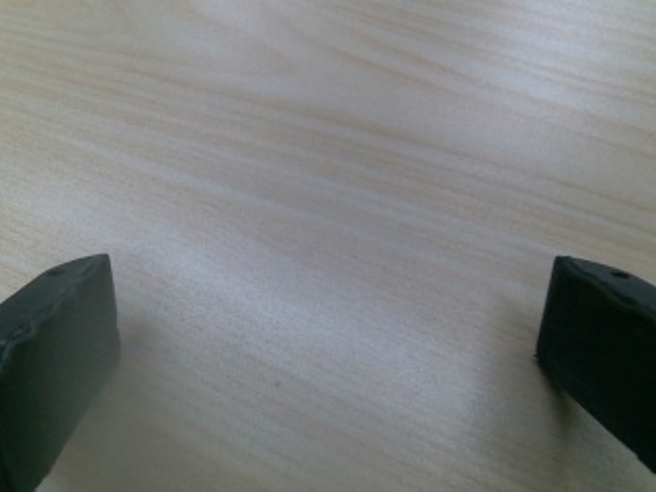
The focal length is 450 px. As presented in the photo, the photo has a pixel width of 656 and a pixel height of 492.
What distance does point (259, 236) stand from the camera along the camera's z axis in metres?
0.116

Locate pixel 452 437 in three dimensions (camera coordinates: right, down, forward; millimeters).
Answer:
(27, 41, 99)

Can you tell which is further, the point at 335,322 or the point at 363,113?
the point at 363,113

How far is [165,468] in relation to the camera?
3.53 inches

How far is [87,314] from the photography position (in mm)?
72

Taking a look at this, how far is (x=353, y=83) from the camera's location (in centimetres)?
14.5

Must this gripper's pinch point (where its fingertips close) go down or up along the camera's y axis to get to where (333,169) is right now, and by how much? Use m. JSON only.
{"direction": "up", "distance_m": 0.028}

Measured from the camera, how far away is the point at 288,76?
14.4cm

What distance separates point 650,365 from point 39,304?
0.091 metres

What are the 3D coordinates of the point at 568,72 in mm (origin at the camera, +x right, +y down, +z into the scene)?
(80, -58, 155)

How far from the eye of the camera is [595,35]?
165mm

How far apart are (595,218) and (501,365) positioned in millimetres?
53

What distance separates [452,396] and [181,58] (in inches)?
5.10

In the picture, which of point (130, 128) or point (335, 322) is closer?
point (335, 322)

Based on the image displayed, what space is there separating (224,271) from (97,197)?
0.042 meters

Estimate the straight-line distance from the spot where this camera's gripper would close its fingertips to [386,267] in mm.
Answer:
16

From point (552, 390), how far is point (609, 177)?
0.068 m

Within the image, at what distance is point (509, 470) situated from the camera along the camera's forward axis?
0.097 meters

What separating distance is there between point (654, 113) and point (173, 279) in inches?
6.11

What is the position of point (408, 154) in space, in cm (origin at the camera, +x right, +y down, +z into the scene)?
(2.3, -2.7, 13.3)

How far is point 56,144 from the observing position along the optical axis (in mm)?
124

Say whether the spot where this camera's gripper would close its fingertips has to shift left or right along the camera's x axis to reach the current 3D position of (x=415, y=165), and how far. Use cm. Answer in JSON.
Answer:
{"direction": "right", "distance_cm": 2.6}

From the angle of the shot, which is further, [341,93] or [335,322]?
[341,93]

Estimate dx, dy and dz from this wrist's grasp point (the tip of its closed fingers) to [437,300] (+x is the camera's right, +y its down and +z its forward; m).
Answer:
(0.028, 0.007, 0.000)

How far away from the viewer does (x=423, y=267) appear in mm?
117
